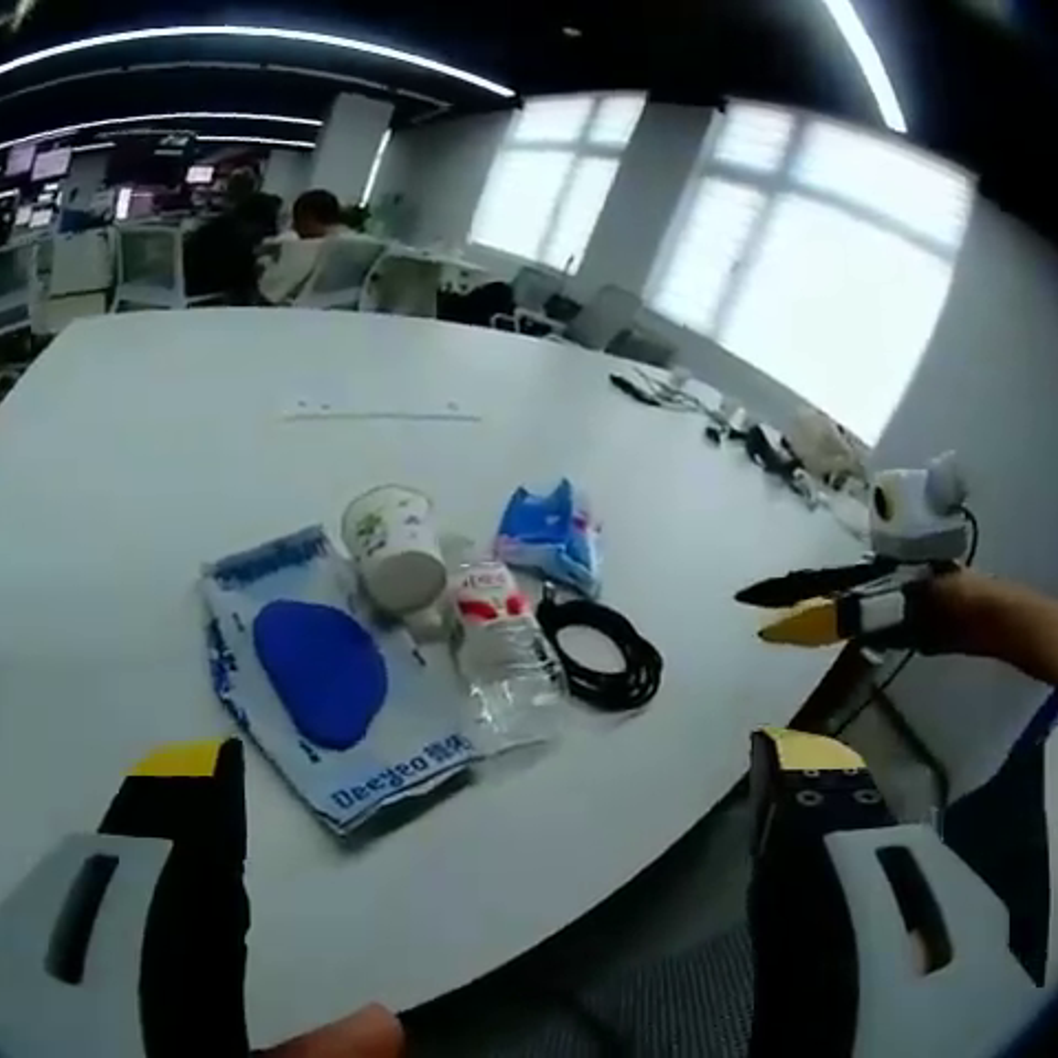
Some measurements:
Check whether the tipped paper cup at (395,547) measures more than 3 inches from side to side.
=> No
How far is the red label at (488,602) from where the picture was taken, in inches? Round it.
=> 12 inches
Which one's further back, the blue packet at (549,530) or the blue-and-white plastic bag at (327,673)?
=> The blue packet
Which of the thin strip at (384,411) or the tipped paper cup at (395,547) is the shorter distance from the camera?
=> The tipped paper cup
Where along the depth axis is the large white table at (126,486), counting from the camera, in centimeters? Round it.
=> 35 centimeters
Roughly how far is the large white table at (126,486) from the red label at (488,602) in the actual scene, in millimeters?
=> 361 millimeters
